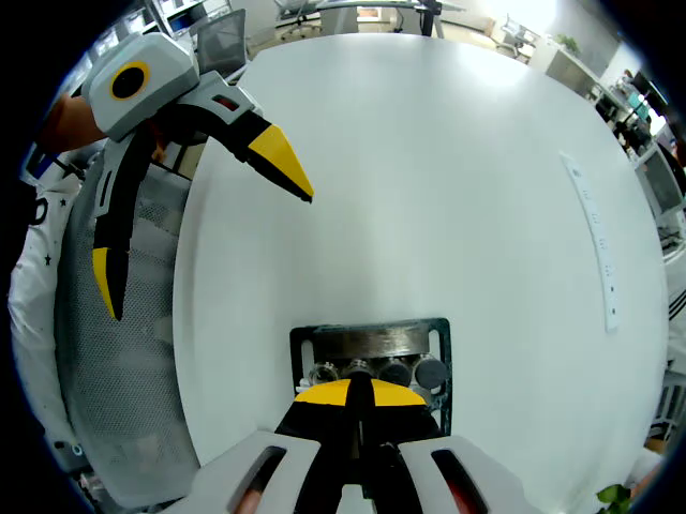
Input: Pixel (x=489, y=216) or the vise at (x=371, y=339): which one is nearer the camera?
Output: the vise at (x=371, y=339)
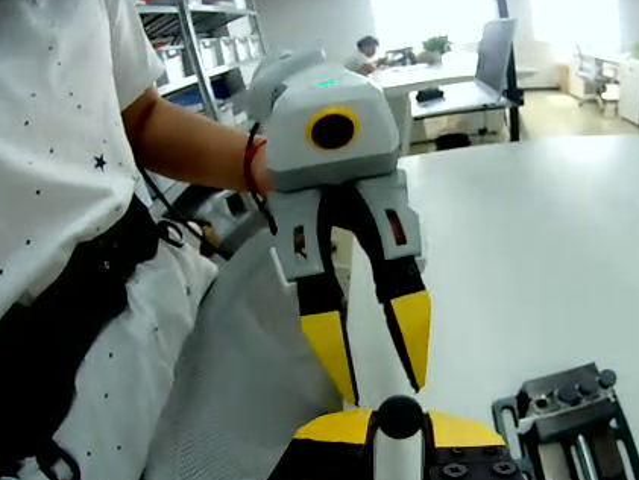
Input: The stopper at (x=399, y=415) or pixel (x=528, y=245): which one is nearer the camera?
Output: the stopper at (x=399, y=415)
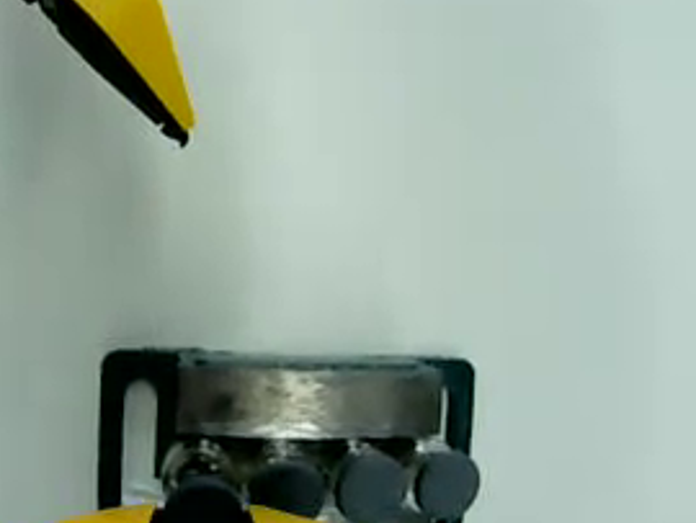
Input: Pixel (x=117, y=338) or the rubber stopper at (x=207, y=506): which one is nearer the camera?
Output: the rubber stopper at (x=207, y=506)
